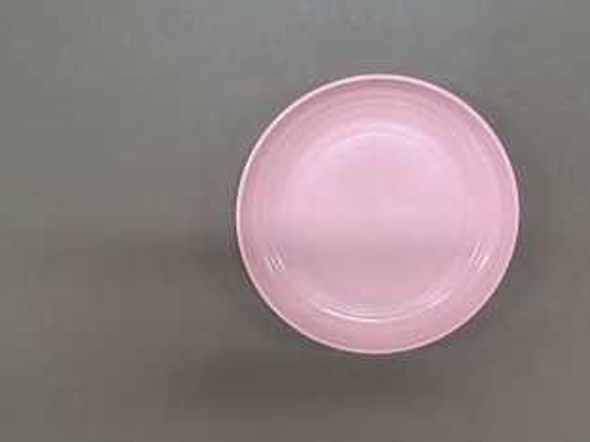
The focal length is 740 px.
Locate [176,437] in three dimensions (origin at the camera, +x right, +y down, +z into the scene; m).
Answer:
(-0.094, 0.173, 0.577)

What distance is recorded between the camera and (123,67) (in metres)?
0.53

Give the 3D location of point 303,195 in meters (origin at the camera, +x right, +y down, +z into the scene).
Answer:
(0.007, -0.017, 0.536)

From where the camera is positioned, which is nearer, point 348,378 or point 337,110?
point 337,110

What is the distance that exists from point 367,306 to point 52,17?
0.30 metres

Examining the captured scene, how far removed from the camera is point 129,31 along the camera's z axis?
0.52m

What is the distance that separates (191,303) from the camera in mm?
556

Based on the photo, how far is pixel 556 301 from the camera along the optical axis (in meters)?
0.55

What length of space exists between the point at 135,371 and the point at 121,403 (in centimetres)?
3.0

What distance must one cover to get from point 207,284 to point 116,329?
7.9 centimetres

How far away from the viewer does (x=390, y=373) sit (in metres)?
0.56

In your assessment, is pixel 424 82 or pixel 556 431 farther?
pixel 556 431

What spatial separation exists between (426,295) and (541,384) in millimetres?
121

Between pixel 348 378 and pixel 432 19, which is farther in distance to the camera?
pixel 348 378

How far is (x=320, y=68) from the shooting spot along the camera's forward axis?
1.710 feet

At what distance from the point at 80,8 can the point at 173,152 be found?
112 mm

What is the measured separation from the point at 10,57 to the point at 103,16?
0.233 ft

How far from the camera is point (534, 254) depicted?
1.774 feet

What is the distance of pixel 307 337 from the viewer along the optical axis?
558 mm

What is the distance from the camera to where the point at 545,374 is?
0.56m

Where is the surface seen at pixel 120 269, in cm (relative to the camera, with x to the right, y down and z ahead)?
(-13.0, 3.7, 55.3)
